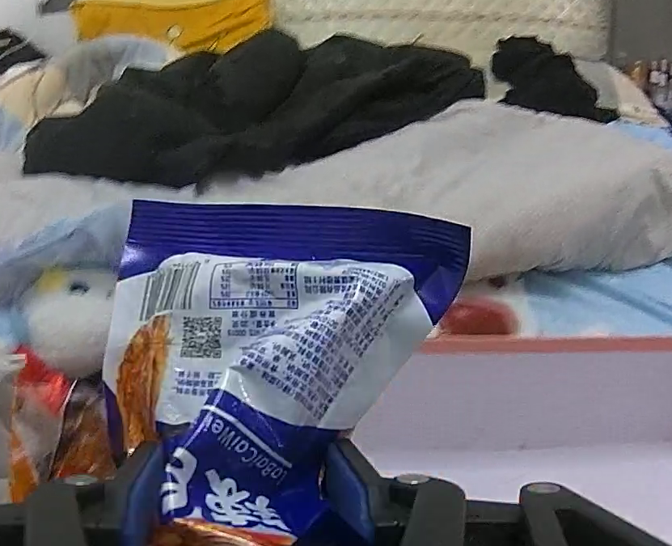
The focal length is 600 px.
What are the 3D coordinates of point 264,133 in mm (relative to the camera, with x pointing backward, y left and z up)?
(-851, 99, 203)

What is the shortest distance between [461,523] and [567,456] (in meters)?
0.464

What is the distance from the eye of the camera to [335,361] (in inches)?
5.56

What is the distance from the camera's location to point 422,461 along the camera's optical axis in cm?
48.8

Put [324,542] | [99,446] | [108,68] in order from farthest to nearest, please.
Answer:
[108,68], [99,446], [324,542]

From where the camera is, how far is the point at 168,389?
0.148 m

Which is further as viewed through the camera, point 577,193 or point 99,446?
point 577,193

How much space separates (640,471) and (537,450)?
0.101 m

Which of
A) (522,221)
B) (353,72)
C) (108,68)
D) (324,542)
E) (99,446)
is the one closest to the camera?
(324,542)

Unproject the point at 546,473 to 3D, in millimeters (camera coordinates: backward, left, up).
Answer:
(-472, -184, -166)

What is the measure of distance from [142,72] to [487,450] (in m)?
0.772

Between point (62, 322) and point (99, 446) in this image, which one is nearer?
point (99, 446)

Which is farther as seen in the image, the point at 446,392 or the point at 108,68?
the point at 108,68

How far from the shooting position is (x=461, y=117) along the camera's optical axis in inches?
35.83

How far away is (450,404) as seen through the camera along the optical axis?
1.557 ft

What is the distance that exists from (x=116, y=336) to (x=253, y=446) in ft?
0.180

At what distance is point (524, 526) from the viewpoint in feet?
0.275

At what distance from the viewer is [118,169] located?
816 mm

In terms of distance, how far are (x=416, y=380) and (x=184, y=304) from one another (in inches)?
13.04

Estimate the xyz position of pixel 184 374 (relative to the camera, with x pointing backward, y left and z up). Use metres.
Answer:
(-0.150, 0.039, -0.026)

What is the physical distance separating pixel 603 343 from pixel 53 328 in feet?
1.582

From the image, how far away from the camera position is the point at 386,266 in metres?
0.153

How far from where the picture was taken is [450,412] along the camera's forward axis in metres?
0.479
